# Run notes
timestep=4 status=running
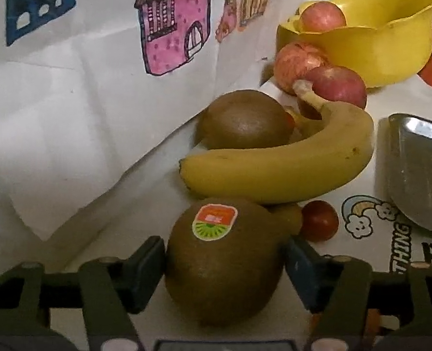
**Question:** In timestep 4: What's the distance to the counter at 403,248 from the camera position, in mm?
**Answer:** Around 214 millimeters.

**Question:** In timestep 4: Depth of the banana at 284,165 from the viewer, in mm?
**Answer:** Estimated at 187 millimeters.

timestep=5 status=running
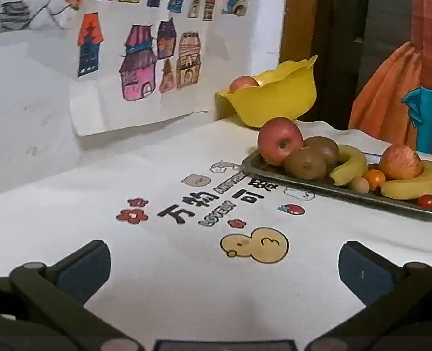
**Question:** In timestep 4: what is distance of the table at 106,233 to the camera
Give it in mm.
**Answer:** Maybe 195 millimeters.

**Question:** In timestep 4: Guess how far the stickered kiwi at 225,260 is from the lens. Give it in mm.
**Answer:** Looks like 138 millimeters.

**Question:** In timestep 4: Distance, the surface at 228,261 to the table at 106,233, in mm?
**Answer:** Approximately 88 millimeters.

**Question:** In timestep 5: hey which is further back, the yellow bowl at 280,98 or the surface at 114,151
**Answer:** I'd go with the yellow bowl at 280,98.

